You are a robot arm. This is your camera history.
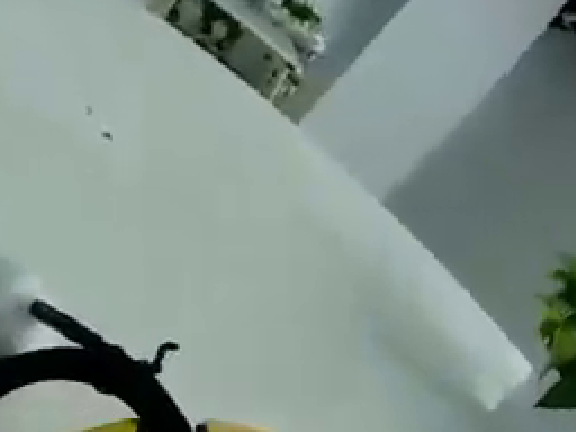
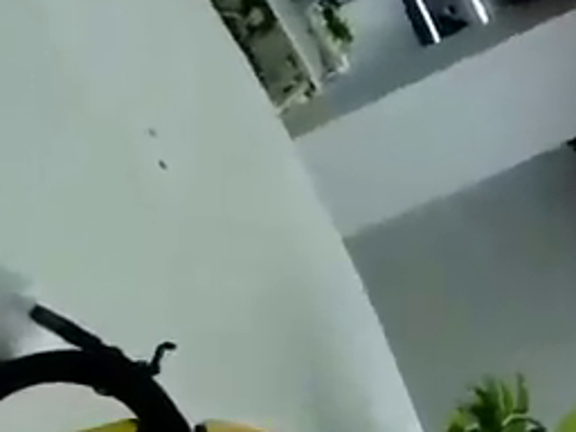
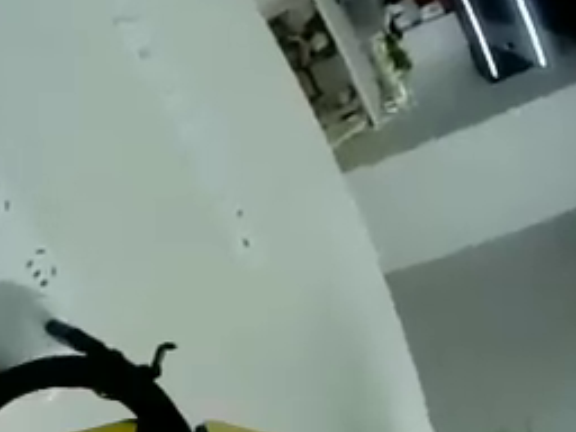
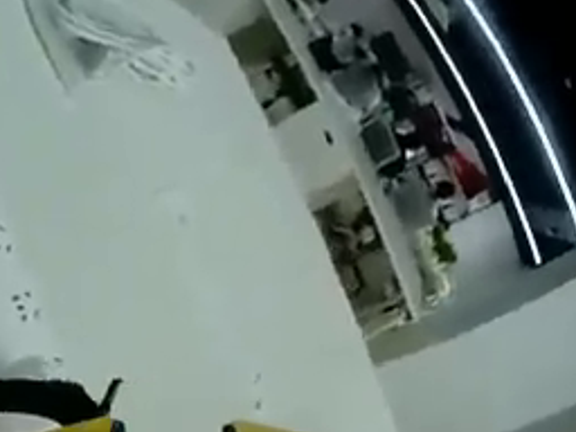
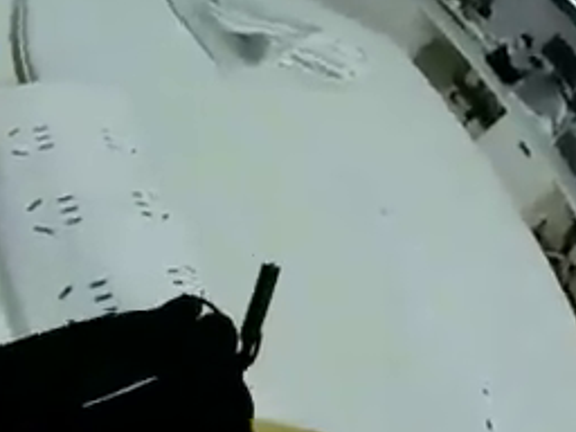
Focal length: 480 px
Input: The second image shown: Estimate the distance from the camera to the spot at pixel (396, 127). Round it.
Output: It's roughly 2.9 metres from the lens.
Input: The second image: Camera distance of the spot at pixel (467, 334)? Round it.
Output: The spot at pixel (467, 334) sits about 2.9 metres away.
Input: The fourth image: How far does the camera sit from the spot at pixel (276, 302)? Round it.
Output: Estimated at 0.7 metres.
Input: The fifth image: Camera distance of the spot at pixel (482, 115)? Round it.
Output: Looks like 3.0 metres.
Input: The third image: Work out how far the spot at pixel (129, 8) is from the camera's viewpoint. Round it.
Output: The depth is 0.5 metres.
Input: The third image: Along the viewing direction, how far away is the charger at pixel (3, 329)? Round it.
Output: Approximately 0.2 metres.
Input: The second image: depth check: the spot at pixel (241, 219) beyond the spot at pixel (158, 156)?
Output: yes
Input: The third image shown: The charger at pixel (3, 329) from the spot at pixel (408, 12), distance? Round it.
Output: Estimated: 5.4 metres.
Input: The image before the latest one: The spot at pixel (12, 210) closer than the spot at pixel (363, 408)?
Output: yes
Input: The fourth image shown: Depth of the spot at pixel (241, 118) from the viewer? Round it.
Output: Looks like 1.0 metres.
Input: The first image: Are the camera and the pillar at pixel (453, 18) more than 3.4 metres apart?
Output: no
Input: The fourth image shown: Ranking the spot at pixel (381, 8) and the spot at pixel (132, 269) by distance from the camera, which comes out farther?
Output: I think the spot at pixel (381, 8).
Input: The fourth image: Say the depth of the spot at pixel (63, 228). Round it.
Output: Looks like 0.3 metres.
